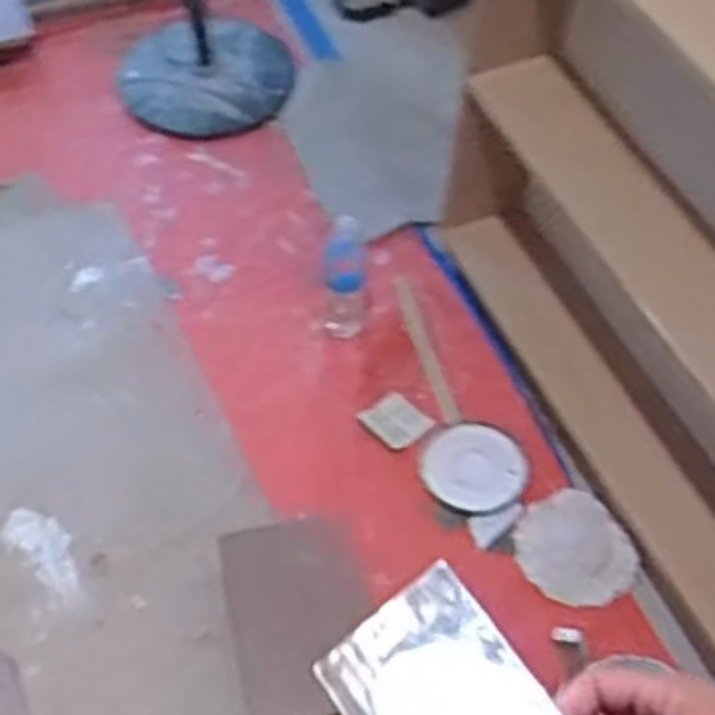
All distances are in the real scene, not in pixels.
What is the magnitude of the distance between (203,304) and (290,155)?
0.430m

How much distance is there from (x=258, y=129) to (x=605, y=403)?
956 millimetres

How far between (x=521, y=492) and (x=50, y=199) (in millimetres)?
1032

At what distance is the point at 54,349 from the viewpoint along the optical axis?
194.6 centimetres

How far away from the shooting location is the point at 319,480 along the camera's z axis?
1.773 metres

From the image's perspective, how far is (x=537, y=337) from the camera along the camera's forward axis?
6.240 ft

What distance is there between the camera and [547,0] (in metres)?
1.669

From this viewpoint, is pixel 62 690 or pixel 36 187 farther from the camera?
pixel 36 187

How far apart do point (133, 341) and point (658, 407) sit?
90.3cm

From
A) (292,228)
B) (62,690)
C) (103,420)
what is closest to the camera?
(62,690)

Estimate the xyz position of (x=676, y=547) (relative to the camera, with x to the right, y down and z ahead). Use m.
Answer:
(0.476, 0.286, 1.711)

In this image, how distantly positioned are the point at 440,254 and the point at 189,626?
2.783ft

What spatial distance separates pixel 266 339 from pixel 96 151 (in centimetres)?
64.8

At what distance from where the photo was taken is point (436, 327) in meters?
2.017

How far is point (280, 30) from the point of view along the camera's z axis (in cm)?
261.7

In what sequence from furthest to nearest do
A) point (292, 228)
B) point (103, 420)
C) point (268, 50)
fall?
point (268, 50) > point (292, 228) > point (103, 420)

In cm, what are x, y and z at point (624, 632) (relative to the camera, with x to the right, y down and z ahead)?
(38.7, 40.2, 165.3)

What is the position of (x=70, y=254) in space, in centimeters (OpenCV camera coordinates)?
(-53.2, -19.0, 201.7)

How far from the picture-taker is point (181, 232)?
211.4cm

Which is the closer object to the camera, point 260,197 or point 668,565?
point 668,565

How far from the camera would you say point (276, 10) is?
2643 mm

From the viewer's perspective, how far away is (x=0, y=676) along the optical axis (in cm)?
148.3
